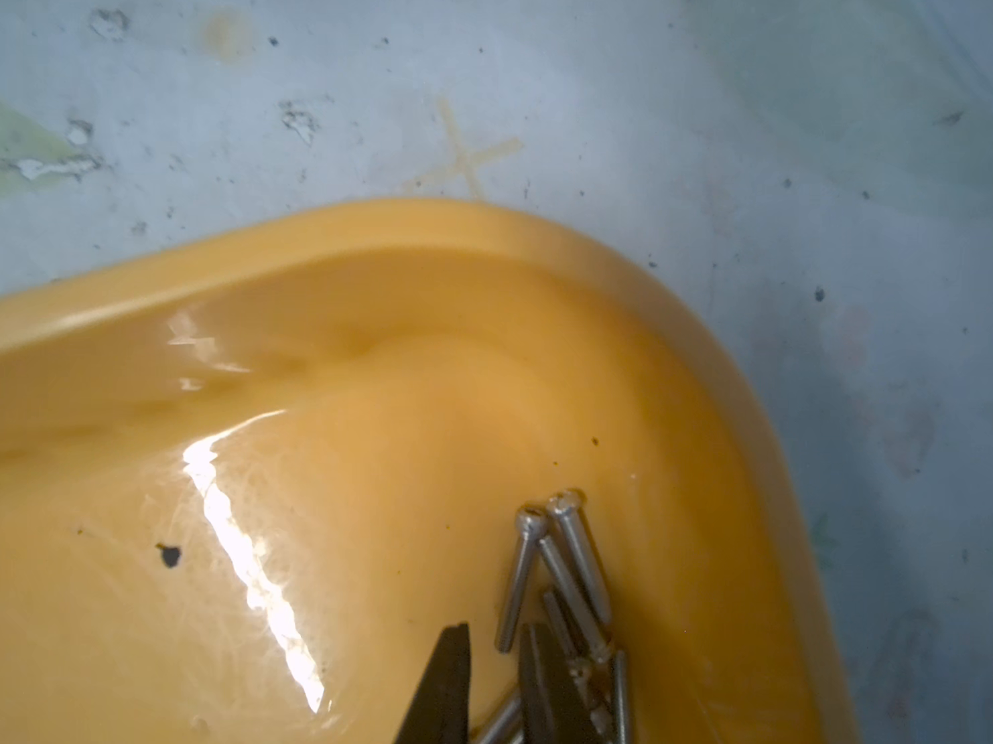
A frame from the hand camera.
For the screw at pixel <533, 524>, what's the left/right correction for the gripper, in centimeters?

My estimate is 1.2 centimeters right.

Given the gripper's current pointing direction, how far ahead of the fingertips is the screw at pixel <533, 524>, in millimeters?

The screw at pixel <533, 524> is 29 millimeters ahead.

